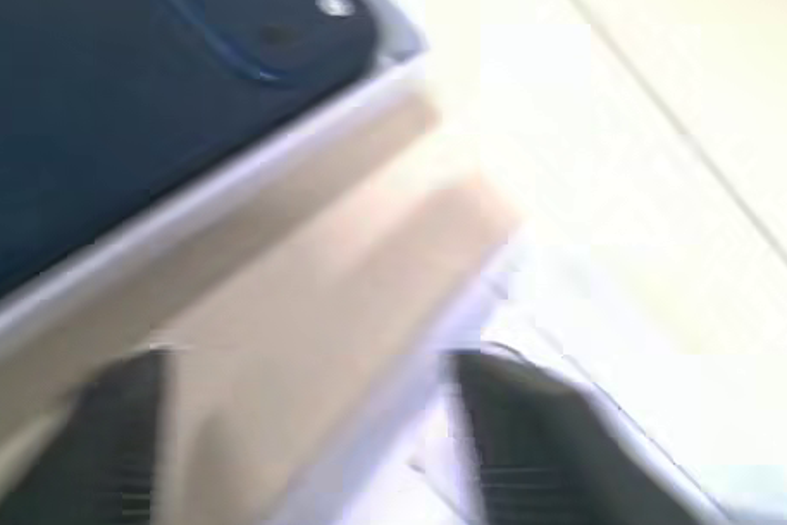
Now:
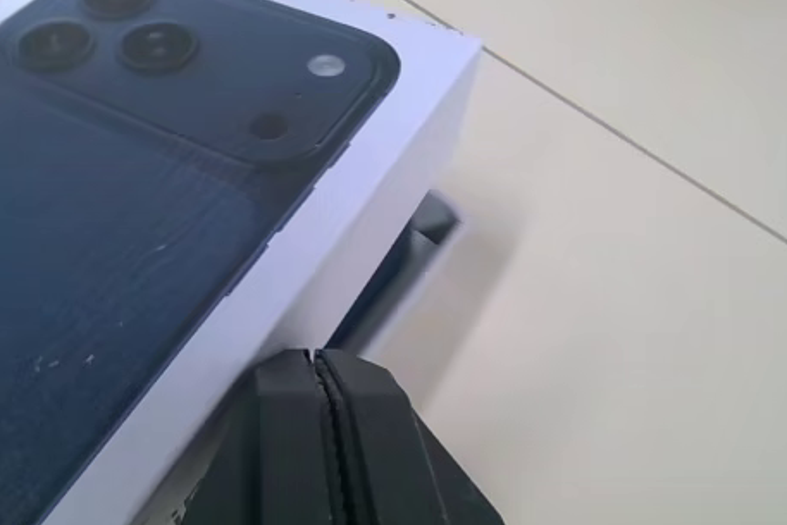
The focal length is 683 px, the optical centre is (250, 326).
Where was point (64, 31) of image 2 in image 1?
out of view
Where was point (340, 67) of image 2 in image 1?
moved
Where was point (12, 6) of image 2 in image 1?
out of view
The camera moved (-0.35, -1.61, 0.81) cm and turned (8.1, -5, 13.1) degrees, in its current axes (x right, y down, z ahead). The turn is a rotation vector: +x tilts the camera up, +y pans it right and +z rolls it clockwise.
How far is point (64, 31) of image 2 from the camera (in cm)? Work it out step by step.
In image 1: out of view, so can't triangulate
Estimated depth ≈ 13.1 cm
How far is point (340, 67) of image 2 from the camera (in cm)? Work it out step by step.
In image 1: it moved, so can't triangulate
Estimated depth ≈ 12.2 cm
